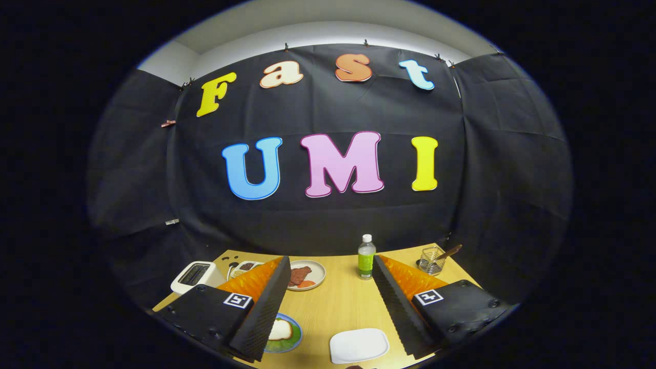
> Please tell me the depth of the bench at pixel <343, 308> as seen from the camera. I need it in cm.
roughly 37.9 cm
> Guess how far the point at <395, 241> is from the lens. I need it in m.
roughly 0.773 m
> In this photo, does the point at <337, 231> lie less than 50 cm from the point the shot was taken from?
no
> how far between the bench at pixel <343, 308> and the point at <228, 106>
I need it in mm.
roughly 1179 mm
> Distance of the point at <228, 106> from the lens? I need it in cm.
roughly 73.2 cm
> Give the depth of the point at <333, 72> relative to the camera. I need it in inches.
roughly 28.1 in
